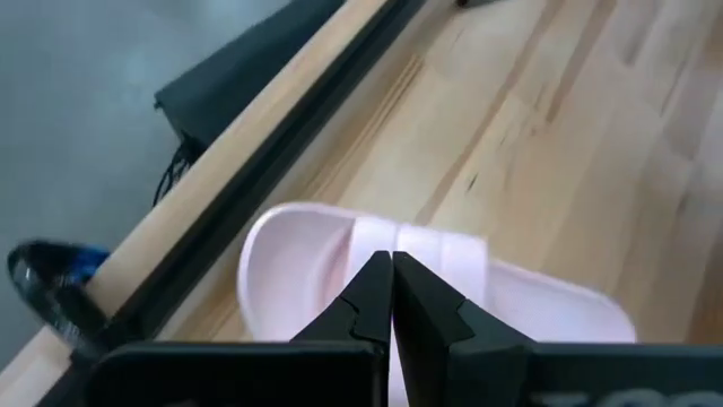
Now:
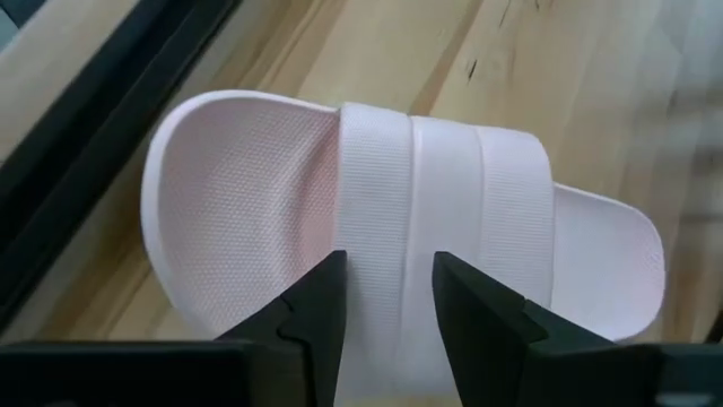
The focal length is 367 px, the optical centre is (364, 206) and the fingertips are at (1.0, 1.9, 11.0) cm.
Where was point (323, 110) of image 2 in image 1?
[347, 217]
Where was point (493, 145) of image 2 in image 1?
[450, 244]
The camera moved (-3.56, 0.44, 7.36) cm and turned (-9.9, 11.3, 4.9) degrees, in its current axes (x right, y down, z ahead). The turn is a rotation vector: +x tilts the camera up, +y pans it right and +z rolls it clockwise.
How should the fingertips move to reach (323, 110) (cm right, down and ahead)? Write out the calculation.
Match in image 1: (347, 217)
Lens distortion: small
Corrected for the turn = (347, 217) rotated by (9.9, -11.3, -4.9) degrees = (270, 157)
Shift in x = 270 - 323 = -53 px
Pixels from centre = 270 - 364 = -94 px
Depth = (focal length * move right - pixels from centre * move ahead) / shift = (367 * (-3.56) - (-94) * 7.36) / (-53) = (-1306.52 - (-691.84)) / (-53) = -614.68 / (-53) = 11.6 cm
Right of the camera = (x - centre x) * depth / focal length = (323 - 364) * 11.6 / 367 = -1.3 cm
Down from the camera = (y - centre y) * depth / focal length = (110 - 206) * 11.6 / 367 = -3.0 cm
From the fingertips = (right, down, depth) - fingertips = (-1.3, -3.0, 11.6) - (1.0, 1.9, 11.0) = (-2.3, -4.9, 0.6) cm
If I closed now, would that point be between the fingertips? no
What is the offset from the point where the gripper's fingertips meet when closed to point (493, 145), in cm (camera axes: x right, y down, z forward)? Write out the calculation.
Match in image 1: (450, 244)
Lens distortion: small
Corrected for the turn = (450, 244) rotated by (9.9, -11.3, -4.9) degrees = (376, 176)
Shift in x = 376 - 493 = -117 px
Pixels from centre = 376 - 364 = 12 px
Depth = (focal length * move right - pixels from centre * move ahead) / shift = (367 * (-3.56) - 12 * 7.36) / (-117) = (-1306.52 - 88.32) / (-117) = -1394.84 / (-117) = 11.9 cm
Right of the camera = (x - centre x) * depth / focal length = (493 - 364) * 11.9 / 367 = 4.2 cm
Down from the camera = (y - centre y) * depth / focal length = (145 - 206) * 11.9 / 367 = -2.0 cm
From the fingertips = (right, down, depth) - fingertips = (4.2, -2.0, 11.9) - (1.0, 1.9, 11.0) = (3.2, -3.9, 0.9) cm
If I closed now, would that point be between the fingertips? no
